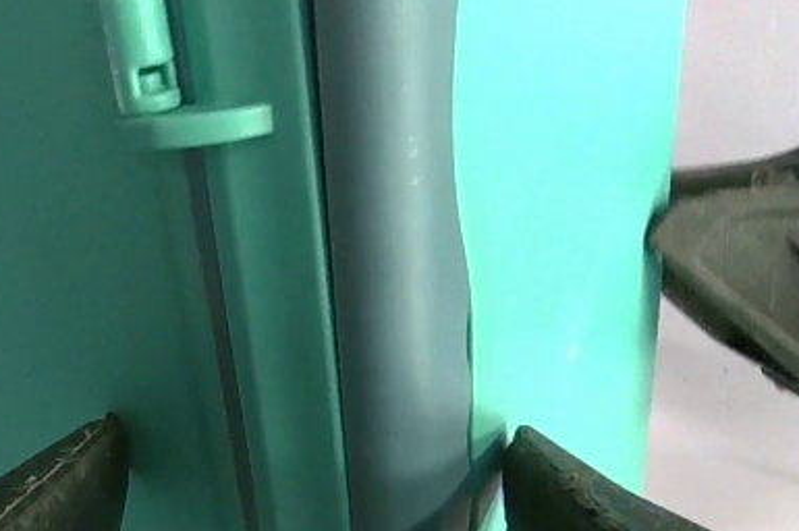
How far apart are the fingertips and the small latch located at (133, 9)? Something like 0.081m.
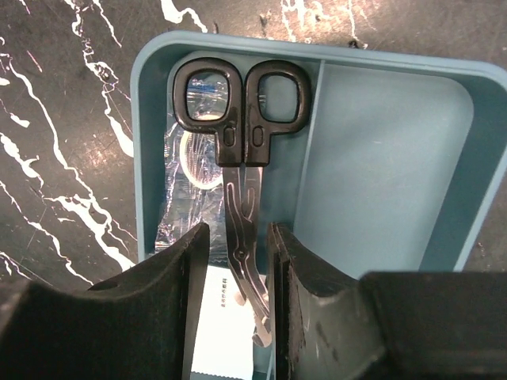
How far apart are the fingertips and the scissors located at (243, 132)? Something like 0.045m.
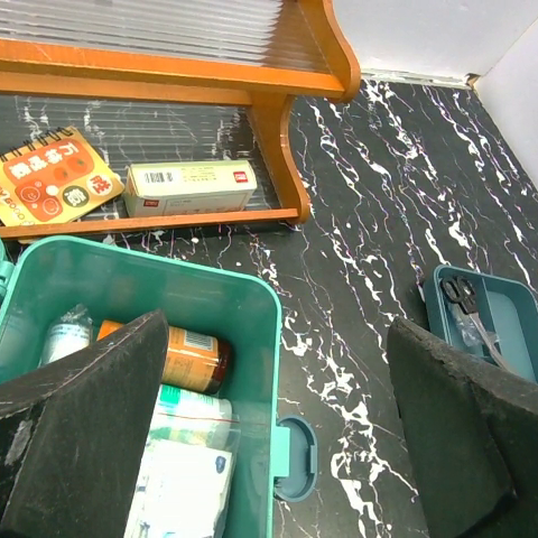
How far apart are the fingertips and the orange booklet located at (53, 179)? Something like 0.327m.
